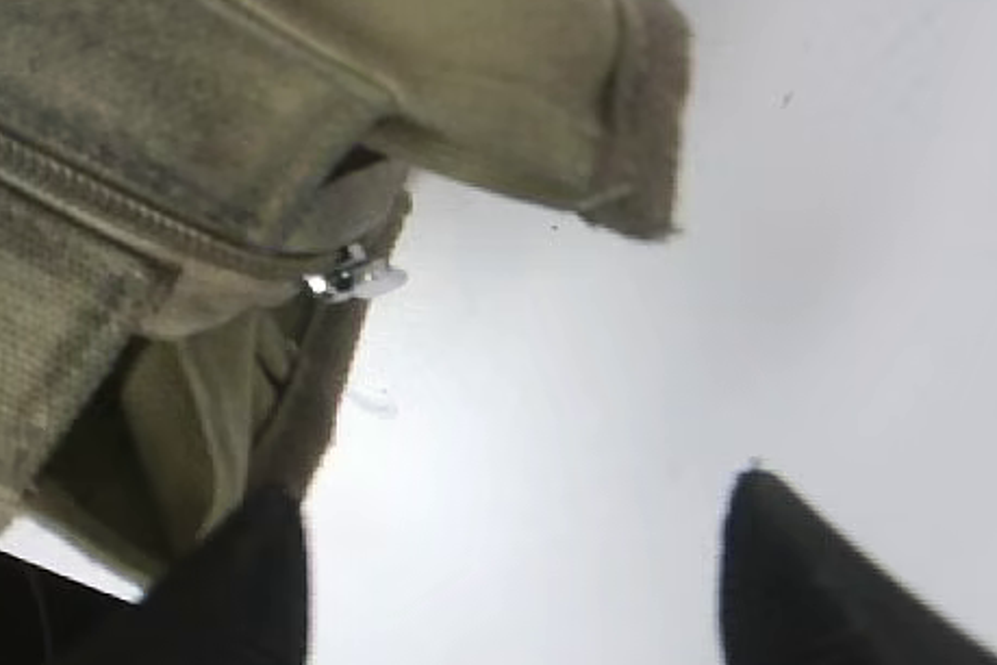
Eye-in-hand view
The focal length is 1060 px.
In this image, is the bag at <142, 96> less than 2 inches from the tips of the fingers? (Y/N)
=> N
